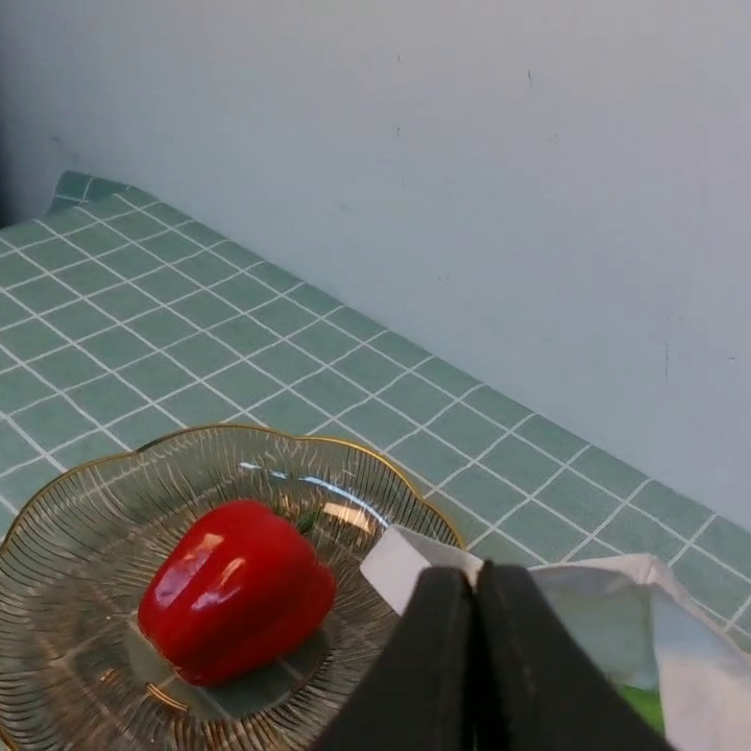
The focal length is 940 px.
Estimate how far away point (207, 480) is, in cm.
48.5
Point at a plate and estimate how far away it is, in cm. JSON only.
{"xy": [73, 681], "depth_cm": 39.9}
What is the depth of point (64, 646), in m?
0.411
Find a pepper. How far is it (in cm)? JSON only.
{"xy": [240, 592], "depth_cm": 39.9}
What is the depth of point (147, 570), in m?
0.455
